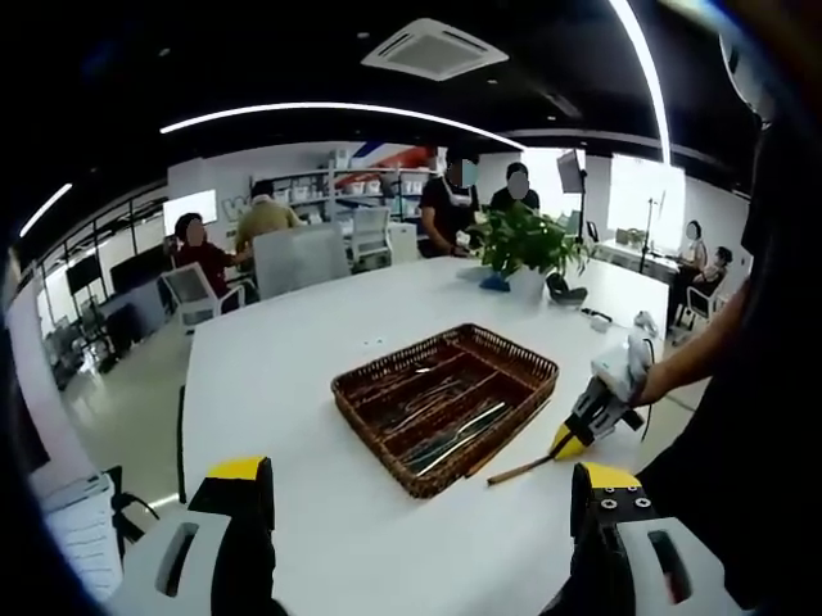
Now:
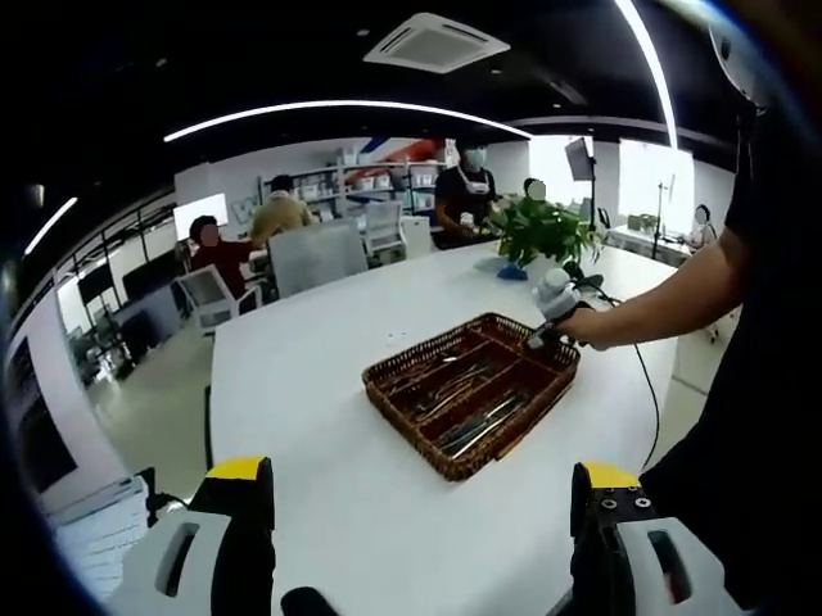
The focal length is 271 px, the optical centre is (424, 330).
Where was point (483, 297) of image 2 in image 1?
[463, 307]
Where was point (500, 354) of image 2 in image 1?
[475, 367]
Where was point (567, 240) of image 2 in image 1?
[551, 252]
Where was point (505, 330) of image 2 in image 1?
[483, 342]
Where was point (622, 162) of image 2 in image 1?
[613, 177]
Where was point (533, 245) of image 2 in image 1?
[517, 256]
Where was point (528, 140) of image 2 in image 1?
[520, 152]
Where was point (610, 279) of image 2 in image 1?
[595, 292]
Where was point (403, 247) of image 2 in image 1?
[389, 253]
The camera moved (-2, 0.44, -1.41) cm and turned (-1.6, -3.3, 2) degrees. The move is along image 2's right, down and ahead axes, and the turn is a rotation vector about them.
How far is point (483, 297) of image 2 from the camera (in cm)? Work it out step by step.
Same point in image 1: (463, 307)
Lens distortion: small
With the camera's turn undone = (463, 307) rotated by (1.6, 3.3, -2) degrees = (478, 297)
Shift in x = 478 - 483 = -5 px, too small to triangulate
Depth: about 79.9 cm
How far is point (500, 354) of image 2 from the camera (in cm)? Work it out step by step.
Same point in image 1: (475, 367)
Lens distortion: small
With the camera's turn undone = (475, 367) rotated by (1.6, 3.3, -2) degrees = (492, 358)
Shift in x = 492 - 500 = -8 px, too small to triangulate
Depth: about 52.9 cm
